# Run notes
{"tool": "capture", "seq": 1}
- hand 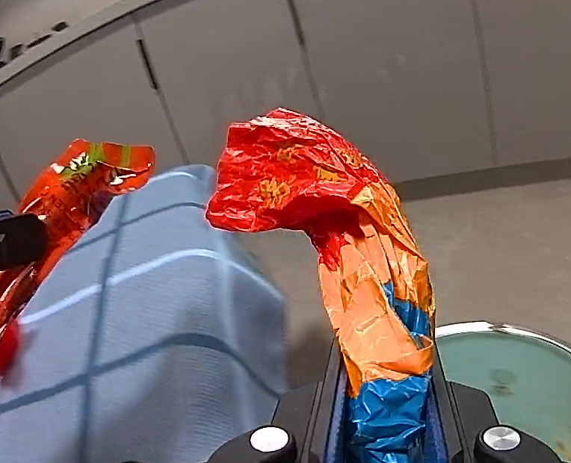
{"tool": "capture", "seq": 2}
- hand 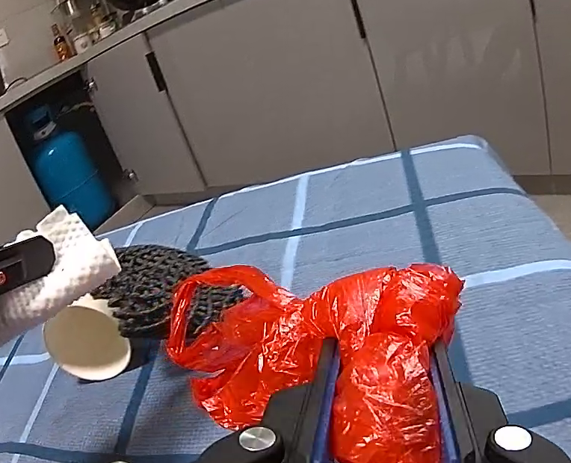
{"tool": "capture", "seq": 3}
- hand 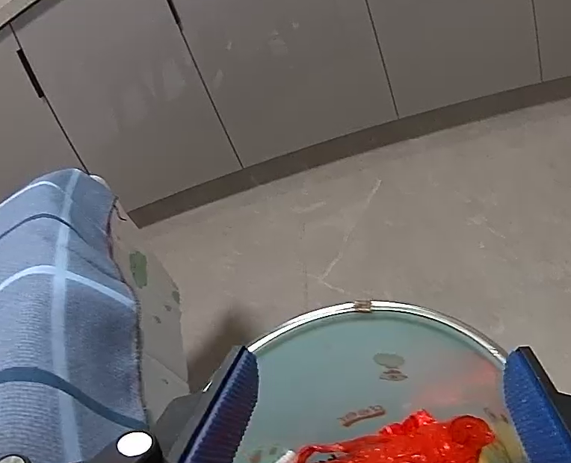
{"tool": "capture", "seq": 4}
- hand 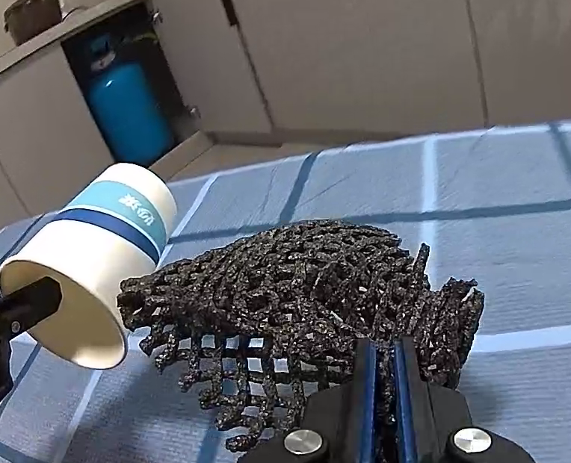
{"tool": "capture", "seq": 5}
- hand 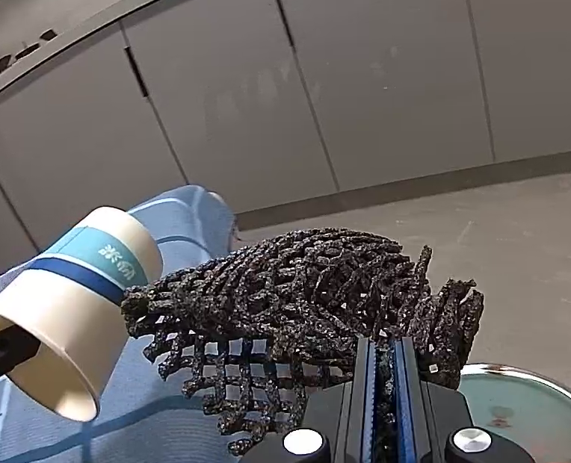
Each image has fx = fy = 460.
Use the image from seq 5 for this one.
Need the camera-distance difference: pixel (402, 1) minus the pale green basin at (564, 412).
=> That's about 27 inches.
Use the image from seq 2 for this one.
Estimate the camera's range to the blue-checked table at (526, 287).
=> The depth is 10 inches.
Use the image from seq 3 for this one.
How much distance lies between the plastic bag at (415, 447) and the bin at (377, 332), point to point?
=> I get 4 inches.
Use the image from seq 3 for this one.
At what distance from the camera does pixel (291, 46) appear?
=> Close to 40 inches.
